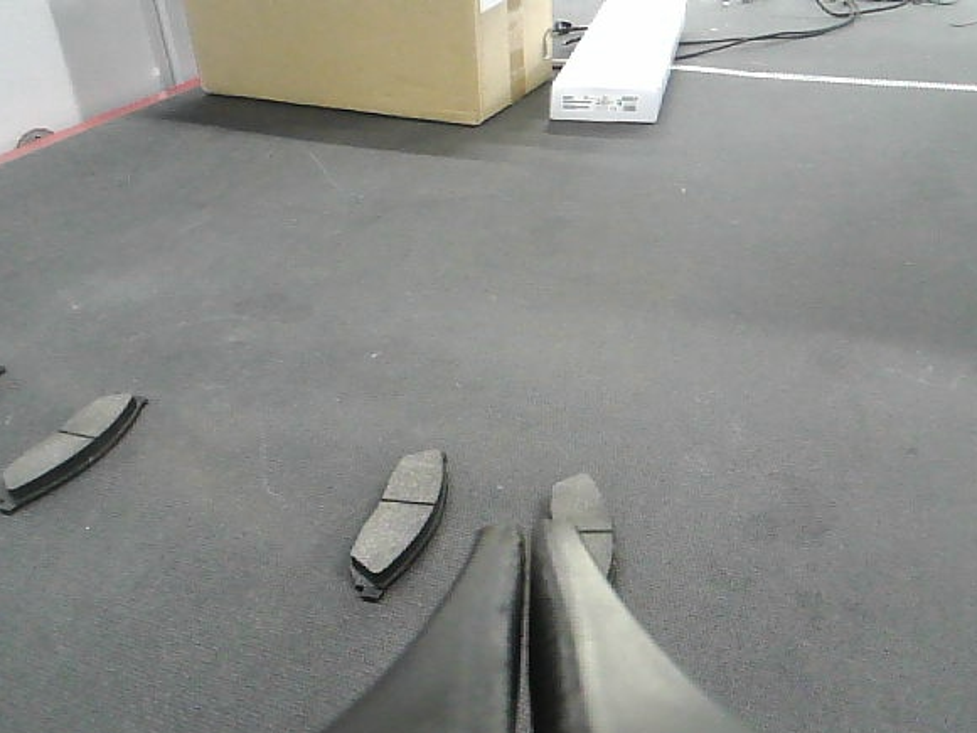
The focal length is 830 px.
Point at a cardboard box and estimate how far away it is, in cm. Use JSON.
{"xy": [437, 59], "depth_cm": 105.3}
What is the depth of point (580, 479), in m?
0.484
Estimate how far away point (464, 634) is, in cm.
8.6
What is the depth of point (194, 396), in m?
0.589
